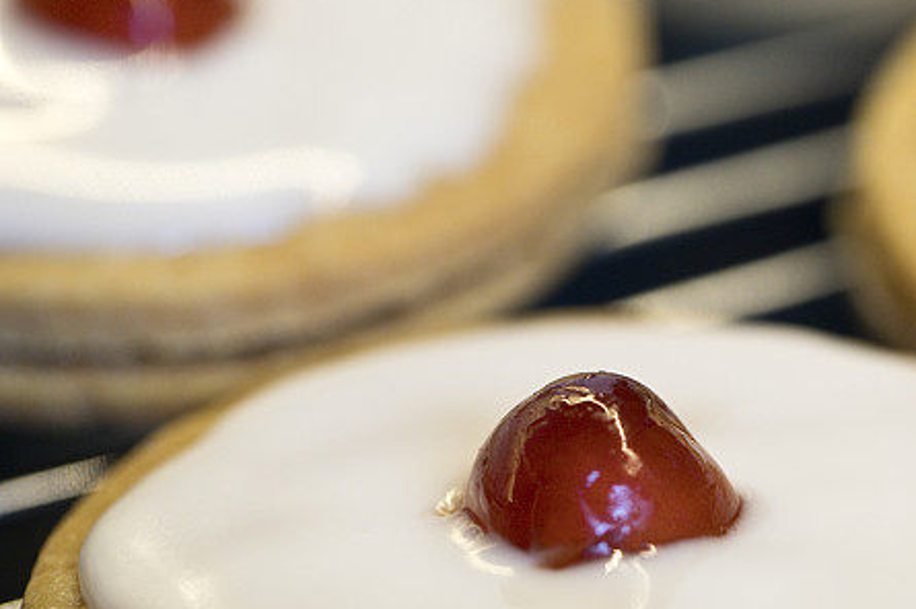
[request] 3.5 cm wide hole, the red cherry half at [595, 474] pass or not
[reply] Yes.
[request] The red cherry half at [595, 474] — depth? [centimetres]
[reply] Approximately 20 cm.
